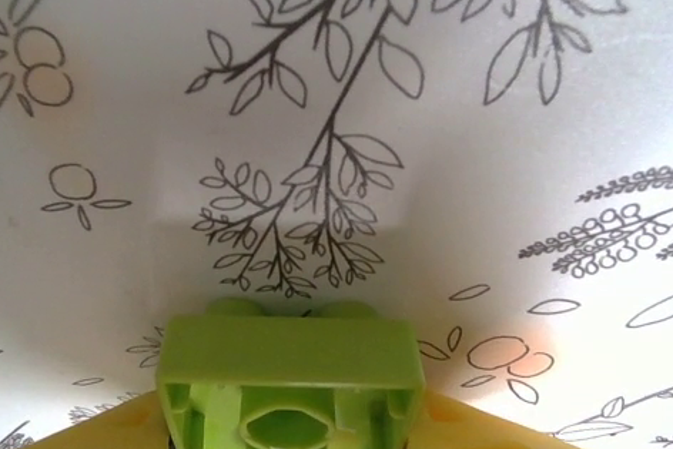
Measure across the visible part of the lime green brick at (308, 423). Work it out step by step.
Physical size: about 3.1 cm
Edge pixels: (168, 423), (412, 423)
Size in the image = 412 - 168 = 244 px
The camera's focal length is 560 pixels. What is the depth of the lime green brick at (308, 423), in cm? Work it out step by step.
Distance from the camera = focal length * physical size / size in the image = 560 * 3.1 / 244 = 7.1 cm
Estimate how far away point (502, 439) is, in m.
0.071
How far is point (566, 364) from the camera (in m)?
0.083
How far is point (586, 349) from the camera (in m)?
0.081
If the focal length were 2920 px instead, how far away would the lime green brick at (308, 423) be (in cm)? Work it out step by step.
Distance from the camera = focal length * physical size / size in the image = 2920 * 3.1 / 244 = 37.1 cm
